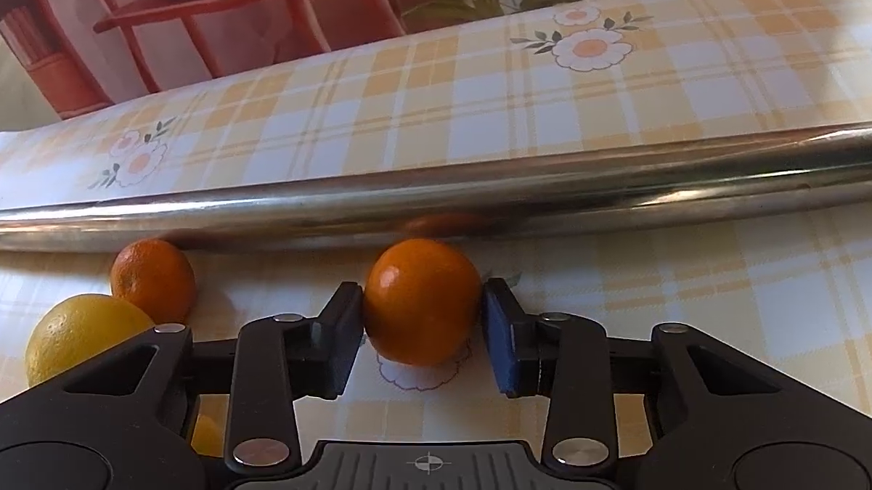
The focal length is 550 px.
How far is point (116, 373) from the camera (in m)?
0.072
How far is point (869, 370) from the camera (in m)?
0.110
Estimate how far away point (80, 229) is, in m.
0.234
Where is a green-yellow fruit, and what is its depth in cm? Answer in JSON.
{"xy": [82, 325], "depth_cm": 15.2}
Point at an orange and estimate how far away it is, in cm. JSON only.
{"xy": [420, 299], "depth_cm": 13.2}
